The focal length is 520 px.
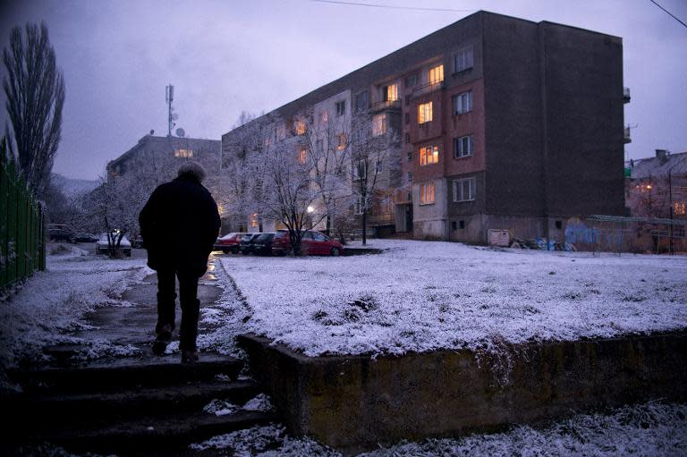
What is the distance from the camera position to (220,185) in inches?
1642

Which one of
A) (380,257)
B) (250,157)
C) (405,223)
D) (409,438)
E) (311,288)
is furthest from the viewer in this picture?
(405,223)

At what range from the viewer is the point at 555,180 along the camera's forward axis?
34.3 m

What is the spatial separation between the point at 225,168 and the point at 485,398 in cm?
3867

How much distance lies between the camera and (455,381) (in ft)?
13.8

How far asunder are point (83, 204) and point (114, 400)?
2911 centimetres

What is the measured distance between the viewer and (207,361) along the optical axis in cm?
452

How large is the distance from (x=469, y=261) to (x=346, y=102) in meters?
29.8

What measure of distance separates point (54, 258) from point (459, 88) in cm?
2576

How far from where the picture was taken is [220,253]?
3300 centimetres

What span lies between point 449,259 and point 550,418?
645 inches

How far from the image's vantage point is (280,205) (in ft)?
88.3

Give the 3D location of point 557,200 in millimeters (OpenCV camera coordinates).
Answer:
(13965, -1808, 34156)

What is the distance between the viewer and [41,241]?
15.3 meters

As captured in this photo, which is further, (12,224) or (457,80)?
(457,80)

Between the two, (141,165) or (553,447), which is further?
(141,165)

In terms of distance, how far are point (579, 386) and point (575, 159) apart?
111ft

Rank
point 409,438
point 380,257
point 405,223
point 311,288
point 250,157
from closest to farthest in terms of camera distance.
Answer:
1. point 409,438
2. point 311,288
3. point 380,257
4. point 250,157
5. point 405,223

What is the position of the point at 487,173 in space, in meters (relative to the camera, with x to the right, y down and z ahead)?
(8.99, -3.45, 32.59)

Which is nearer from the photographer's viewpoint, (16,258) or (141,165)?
(16,258)

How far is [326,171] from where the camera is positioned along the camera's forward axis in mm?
32344

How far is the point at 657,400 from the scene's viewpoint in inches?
197

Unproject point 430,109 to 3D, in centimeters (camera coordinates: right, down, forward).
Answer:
(601, -820, 3612)
